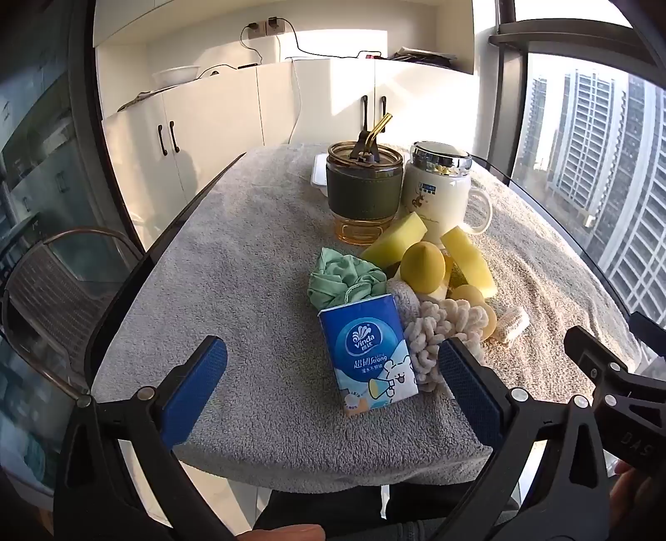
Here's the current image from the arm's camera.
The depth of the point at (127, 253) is 102.9 cm.
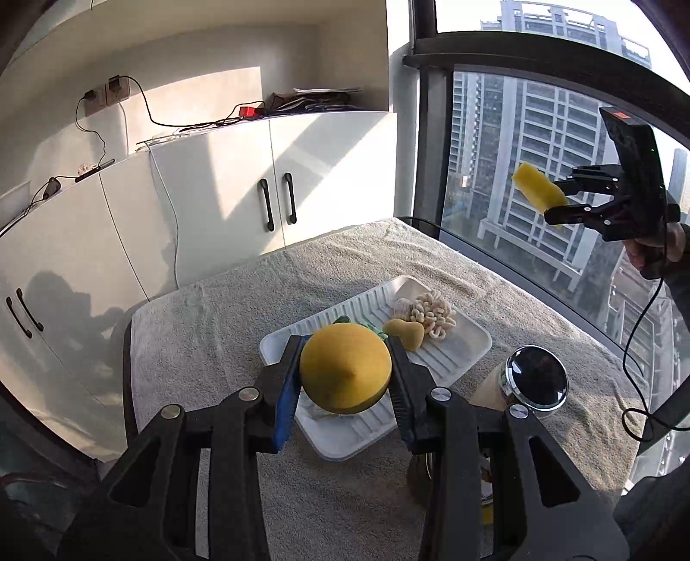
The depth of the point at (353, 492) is 20.6 cm.
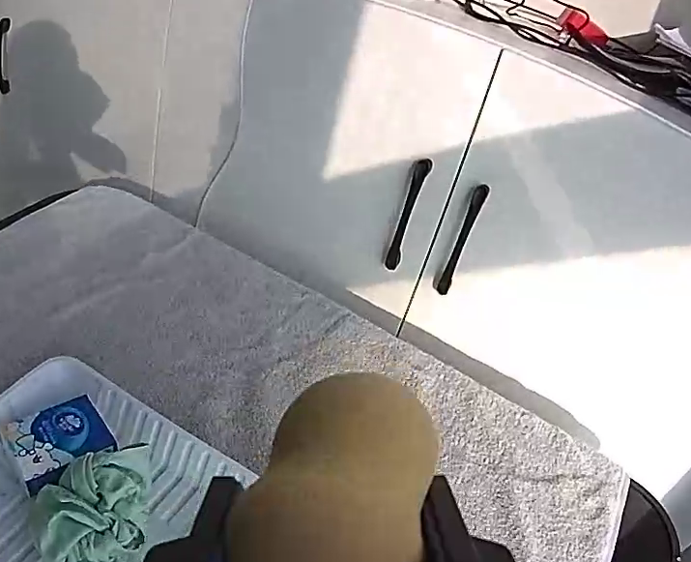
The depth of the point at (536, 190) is 54.3 cm.
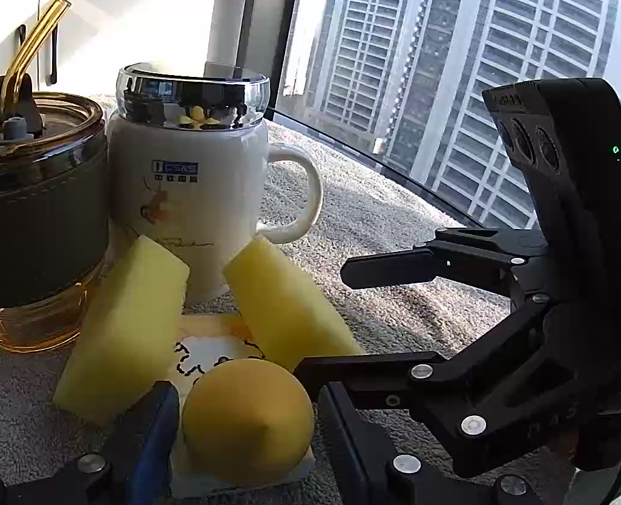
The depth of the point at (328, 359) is 12.9 cm.
